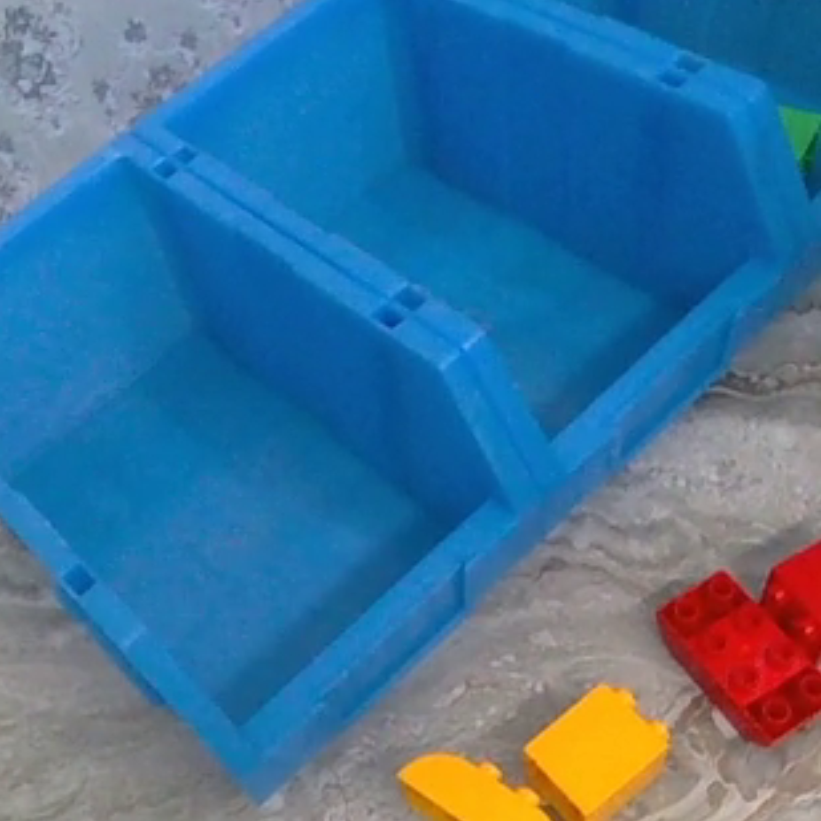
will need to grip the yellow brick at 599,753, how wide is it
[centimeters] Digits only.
4.5
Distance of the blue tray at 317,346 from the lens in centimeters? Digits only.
42.4
